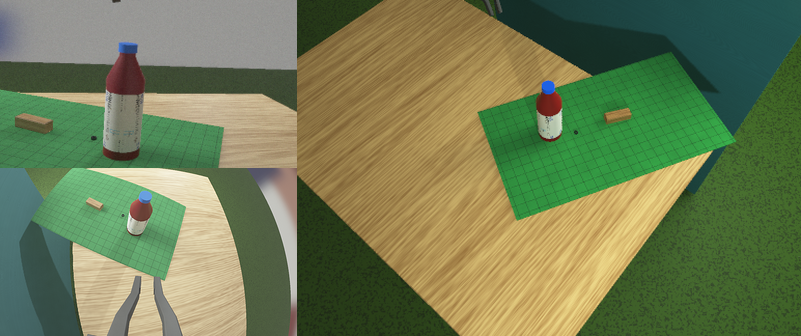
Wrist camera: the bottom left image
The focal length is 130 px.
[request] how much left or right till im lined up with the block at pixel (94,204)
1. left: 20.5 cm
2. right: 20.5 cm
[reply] 1. left: 20.5 cm
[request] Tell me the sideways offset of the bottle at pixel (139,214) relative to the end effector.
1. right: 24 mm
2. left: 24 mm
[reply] 2. left: 24 mm
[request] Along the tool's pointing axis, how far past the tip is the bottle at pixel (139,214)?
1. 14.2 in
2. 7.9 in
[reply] 2. 7.9 in
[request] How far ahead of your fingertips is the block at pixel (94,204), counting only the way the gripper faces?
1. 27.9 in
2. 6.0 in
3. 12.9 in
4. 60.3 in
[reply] 3. 12.9 in
